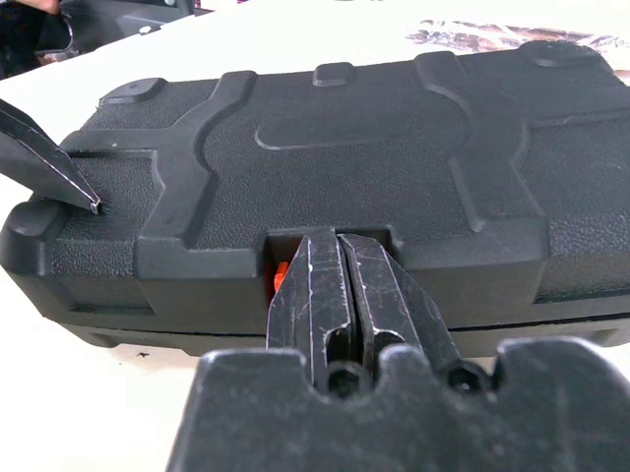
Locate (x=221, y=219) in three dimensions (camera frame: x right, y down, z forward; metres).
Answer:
(-0.026, -0.004, 0.113)

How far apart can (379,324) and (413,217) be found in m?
0.051

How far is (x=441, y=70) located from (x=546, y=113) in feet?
0.165

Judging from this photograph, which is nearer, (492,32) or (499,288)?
(499,288)

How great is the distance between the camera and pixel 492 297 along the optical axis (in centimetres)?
10.5

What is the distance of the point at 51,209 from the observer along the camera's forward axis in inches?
4.93

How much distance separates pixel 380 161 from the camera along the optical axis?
0.412 feet

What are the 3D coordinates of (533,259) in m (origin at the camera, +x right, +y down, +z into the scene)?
(0.055, 0.007, 0.096)

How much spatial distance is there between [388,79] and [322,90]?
0.030 metres

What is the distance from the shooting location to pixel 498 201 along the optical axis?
108mm

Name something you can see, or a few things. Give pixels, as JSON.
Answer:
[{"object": "orange latch", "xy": [281, 278]}]

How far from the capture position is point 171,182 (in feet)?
0.415

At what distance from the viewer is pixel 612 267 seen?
101 mm

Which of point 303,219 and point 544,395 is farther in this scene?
point 303,219

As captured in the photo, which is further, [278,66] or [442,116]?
[278,66]

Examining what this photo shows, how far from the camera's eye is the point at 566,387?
4.4 centimetres

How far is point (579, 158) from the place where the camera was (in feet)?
0.393

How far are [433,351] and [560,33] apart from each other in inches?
11.01
